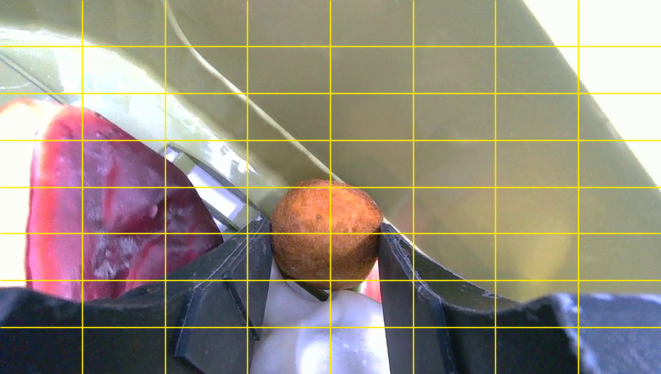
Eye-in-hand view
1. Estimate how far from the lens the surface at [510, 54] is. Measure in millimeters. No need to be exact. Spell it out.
Eighty-two millimetres.
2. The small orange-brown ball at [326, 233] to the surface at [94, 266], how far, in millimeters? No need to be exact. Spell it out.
Eighty-three millimetres.
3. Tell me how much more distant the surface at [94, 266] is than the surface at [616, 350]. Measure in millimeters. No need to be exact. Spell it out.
Eighty-eight millimetres.
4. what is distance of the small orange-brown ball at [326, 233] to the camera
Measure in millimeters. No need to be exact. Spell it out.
One hundred twenty-six millimetres.
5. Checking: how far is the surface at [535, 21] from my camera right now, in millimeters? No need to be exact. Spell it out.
Seventy-five millimetres.
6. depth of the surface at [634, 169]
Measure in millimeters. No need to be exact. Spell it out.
Ninety millimetres.
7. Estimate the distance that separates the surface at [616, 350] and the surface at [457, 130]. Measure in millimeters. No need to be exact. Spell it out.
Eighty-seven millimetres.
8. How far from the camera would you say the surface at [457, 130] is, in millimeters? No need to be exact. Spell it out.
One hundred eight millimetres.
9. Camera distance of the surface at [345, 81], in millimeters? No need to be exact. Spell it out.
One hundred fifteen millimetres.
